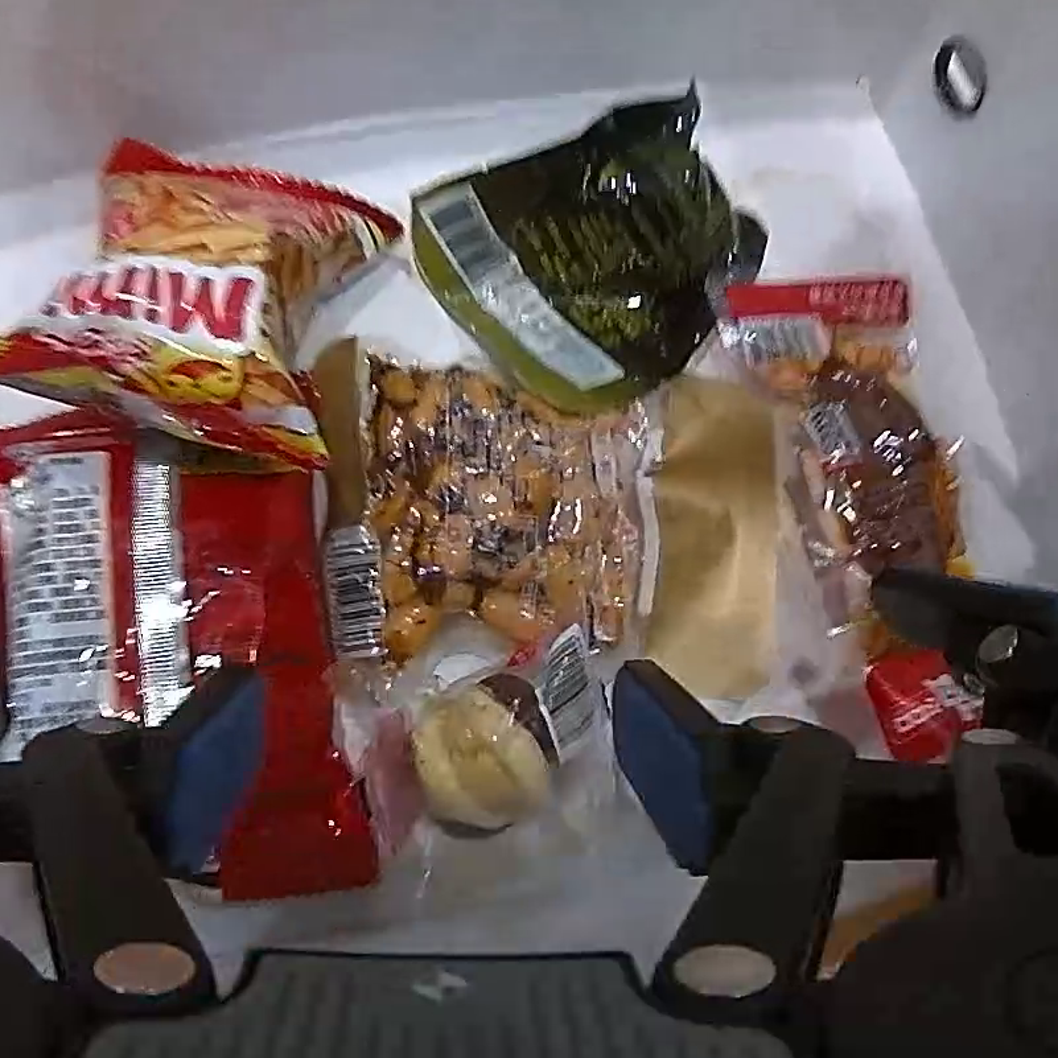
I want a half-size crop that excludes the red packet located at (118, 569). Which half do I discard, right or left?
Left.
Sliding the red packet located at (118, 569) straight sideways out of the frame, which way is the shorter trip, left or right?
Left.
